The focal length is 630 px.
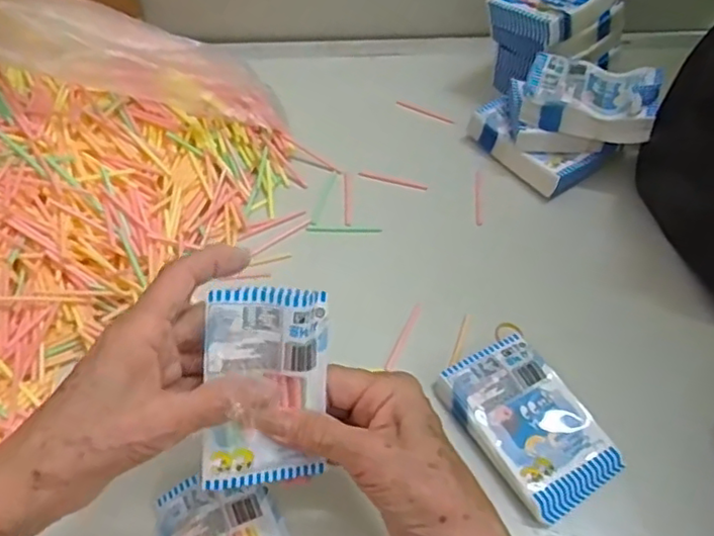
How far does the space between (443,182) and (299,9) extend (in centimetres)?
37.9

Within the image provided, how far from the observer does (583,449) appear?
40.0 cm

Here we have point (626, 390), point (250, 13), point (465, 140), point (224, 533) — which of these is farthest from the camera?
point (250, 13)

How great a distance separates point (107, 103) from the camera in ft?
1.797

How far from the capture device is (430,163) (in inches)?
22.87

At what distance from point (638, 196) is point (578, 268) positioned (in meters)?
0.088

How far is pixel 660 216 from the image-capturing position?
50.1 centimetres

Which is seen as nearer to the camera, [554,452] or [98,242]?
[554,452]

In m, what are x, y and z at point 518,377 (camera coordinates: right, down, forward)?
(0.109, 0.074, 0.429)

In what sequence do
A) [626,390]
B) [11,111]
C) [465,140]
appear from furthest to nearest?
[465,140] → [11,111] → [626,390]

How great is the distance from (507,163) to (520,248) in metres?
0.081

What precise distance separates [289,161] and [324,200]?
5.1 cm

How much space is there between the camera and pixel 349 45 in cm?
68.7

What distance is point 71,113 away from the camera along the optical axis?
535mm

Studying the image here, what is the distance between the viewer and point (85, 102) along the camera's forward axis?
1.804 ft

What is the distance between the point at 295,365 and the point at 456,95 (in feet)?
1.326

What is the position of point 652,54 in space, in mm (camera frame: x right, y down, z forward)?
(309, -223, 662)

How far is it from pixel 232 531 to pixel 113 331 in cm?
16.0

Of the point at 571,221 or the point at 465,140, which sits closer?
the point at 571,221

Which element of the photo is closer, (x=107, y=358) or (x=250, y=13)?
(x=107, y=358)

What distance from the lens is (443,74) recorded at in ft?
2.133

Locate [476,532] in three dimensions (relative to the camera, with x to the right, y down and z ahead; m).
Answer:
(0.056, 0.123, 0.295)

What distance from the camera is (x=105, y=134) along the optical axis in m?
0.544
